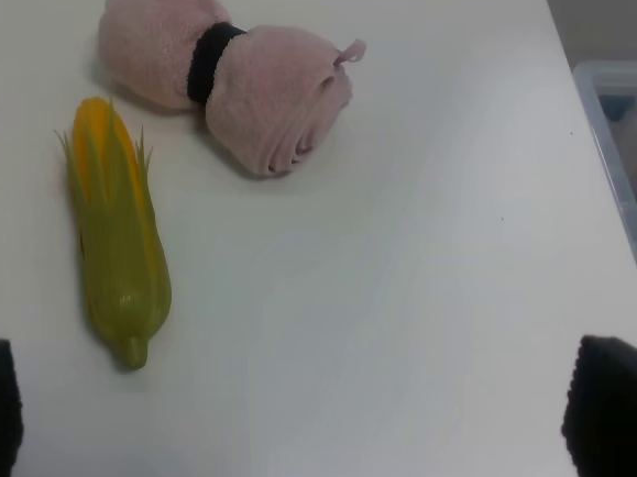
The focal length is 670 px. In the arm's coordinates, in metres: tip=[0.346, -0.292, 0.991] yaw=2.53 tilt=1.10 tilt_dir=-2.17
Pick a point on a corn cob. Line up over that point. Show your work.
Corn cob: at (119, 240)
Where the gripper would land: below the picture
Gap right in the picture ≈ -0.094 m
Gap up in the picture ≈ 0.189 m
Picture right, in the arm's axes = (cos(yaw), sin(yaw)) = (cos(2.53), sin(2.53)) = (-0.819, 0.574)
Picture up, in the arm's axes = (-sin(yaw), cos(yaw)) = (-0.574, -0.819)
Move = gap right × picture right + gap up × picture up = -0.094 × (-0.819, 0.574) + 0.189 × (-0.574, -0.819) = (-0.032, -0.209) m
New position = tip + move = (0.346, -0.292) + (-0.032, -0.209) = (0.314, -0.501) m
Length of the move = √((-0.032)² + (-0.209)²) = 0.211 m
Lined up already (within 0.02 m)? 0.211 ≥ 0.02, so no
